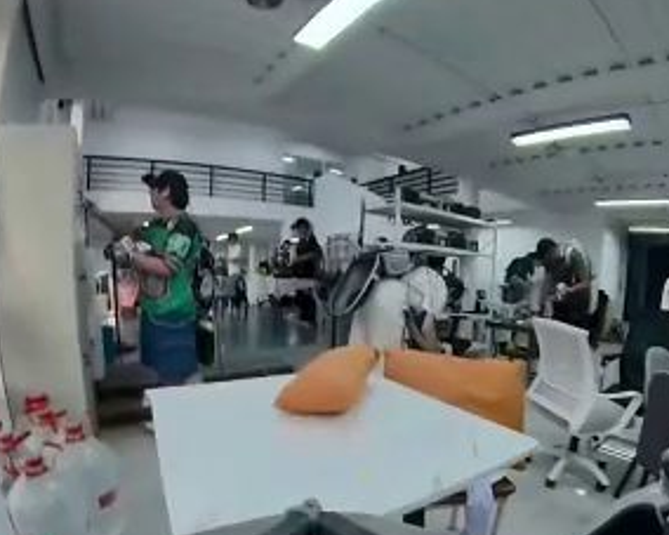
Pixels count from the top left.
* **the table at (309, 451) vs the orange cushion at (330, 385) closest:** table
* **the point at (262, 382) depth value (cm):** 99.1
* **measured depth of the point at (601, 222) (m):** 5.755
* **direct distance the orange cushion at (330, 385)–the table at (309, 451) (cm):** 19.3
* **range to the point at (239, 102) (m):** 3.384
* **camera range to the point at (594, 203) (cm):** 576.3
